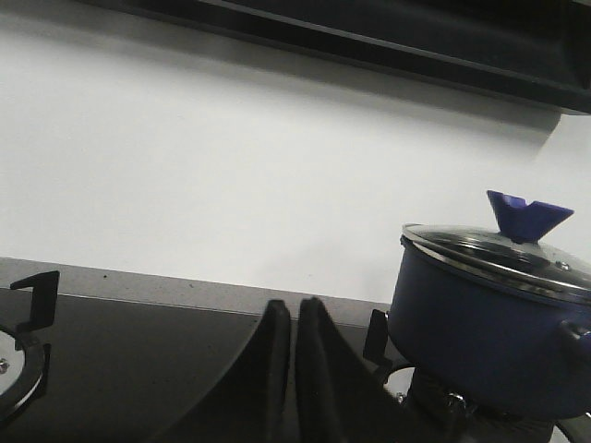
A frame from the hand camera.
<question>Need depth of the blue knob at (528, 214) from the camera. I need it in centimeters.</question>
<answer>33.0</answer>
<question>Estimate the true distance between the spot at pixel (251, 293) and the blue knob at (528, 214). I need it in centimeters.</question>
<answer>35.6</answer>
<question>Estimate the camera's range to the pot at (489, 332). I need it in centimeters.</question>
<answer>29.3</answer>
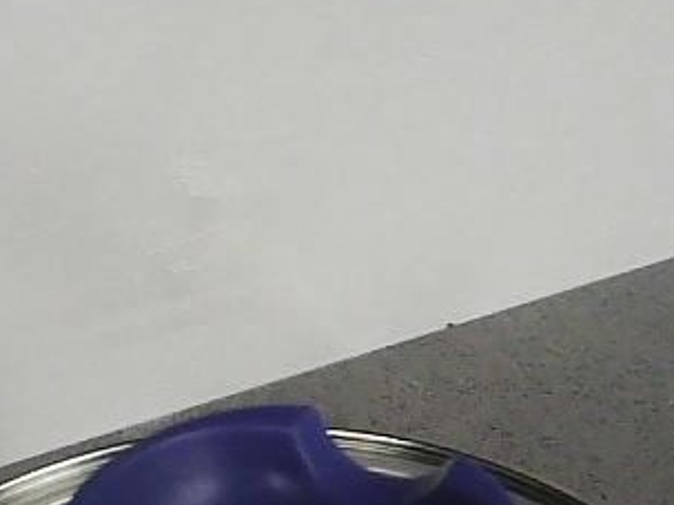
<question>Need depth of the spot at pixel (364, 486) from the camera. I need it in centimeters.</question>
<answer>14.9</answer>
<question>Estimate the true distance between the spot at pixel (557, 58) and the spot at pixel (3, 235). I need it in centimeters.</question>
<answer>25.7</answer>
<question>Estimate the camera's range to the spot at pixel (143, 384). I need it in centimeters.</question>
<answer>45.8</answer>
